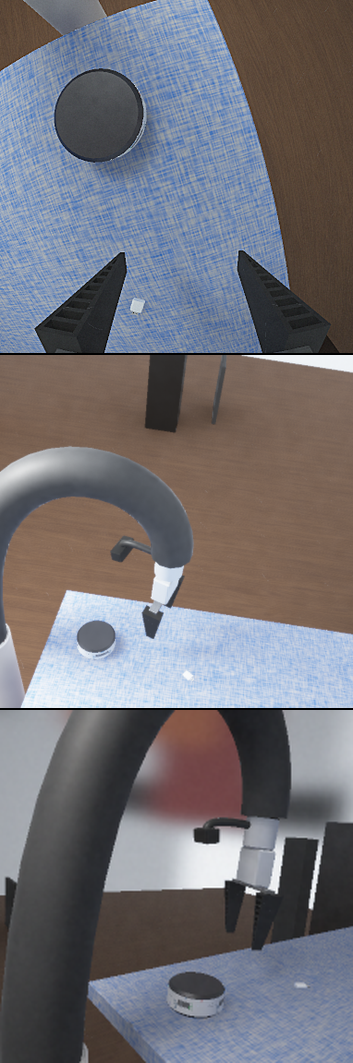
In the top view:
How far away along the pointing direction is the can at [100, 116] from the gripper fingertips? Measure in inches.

About 1.6 inches.

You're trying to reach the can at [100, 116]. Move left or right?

Left.

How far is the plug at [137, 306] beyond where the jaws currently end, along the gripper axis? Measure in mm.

About 62 millimeters.

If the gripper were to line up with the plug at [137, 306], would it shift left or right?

Left.

